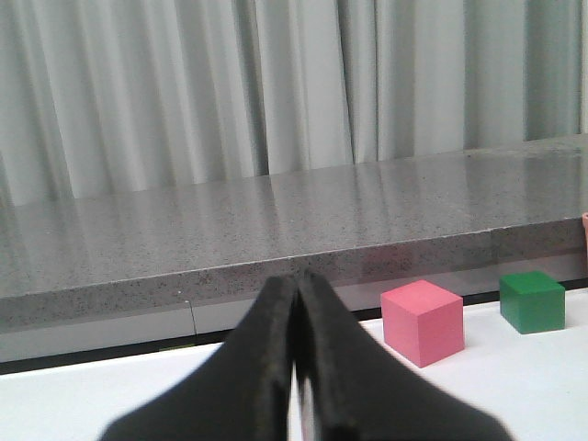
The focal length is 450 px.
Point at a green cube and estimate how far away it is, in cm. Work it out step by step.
Pixel: (533, 300)
Endpoints: (531, 271), (534, 332)
Size in pixels = sqrt((534 - 531)^2 + (332 - 271)^2) = 61 px
Actual size: about 6.9 cm
Depth = focal length * actual size / size in pixels = 450 * 6.9 / 61 = 50.9 cm
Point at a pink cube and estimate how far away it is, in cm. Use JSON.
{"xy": [423, 322], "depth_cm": 45.4}
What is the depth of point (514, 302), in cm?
50.2
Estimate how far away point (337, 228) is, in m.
0.639
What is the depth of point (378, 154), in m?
1.203
